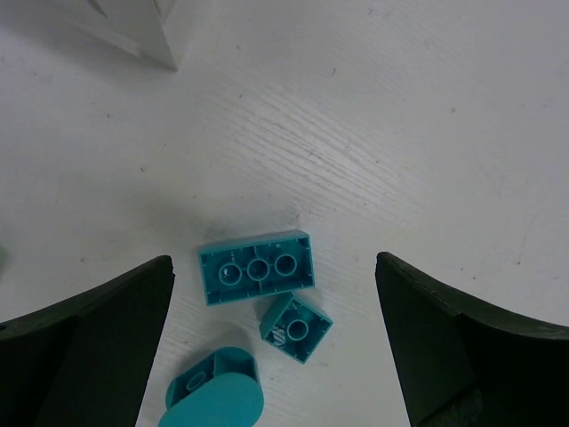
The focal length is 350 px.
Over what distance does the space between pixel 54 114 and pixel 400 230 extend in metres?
0.221

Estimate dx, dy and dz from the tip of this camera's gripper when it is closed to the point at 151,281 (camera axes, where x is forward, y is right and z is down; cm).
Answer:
(-2.4, -4.3, 0.4)

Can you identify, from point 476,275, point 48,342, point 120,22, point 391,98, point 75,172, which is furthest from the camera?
point 476,275

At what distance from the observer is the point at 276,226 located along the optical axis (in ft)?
0.730

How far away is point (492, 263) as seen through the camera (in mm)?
256

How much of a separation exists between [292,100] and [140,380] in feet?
0.554

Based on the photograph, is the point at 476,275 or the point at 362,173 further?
the point at 476,275

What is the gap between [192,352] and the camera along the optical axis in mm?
221

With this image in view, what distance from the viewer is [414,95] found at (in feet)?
0.756

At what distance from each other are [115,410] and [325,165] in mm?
170

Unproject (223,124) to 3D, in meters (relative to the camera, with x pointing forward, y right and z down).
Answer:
(0.210, -0.037, -0.054)

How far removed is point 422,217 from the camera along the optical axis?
0.241 m

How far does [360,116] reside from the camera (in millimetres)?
225

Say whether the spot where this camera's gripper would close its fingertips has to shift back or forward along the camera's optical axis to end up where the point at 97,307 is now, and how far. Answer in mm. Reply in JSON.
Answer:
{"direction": "back", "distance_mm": 59}

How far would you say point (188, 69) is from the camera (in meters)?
0.203

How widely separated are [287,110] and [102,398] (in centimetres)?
17.5

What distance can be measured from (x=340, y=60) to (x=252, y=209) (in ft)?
0.355

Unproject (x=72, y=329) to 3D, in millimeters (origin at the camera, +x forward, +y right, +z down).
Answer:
(79, -49, 26)

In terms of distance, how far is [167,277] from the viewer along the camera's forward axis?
0.142 metres

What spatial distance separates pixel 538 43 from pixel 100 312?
308 millimetres

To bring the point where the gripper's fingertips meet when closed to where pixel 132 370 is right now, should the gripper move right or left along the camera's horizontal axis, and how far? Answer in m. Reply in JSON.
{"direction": "left", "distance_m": 0.043}

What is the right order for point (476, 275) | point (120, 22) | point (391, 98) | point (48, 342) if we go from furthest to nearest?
point (476, 275)
point (391, 98)
point (120, 22)
point (48, 342)

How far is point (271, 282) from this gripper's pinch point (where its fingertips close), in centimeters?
6.0

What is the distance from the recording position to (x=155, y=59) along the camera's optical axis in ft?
0.646

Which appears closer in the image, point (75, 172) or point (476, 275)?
point (75, 172)

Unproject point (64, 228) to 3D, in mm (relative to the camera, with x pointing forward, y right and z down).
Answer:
(200, -127, 7)

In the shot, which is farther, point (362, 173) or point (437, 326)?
point (362, 173)
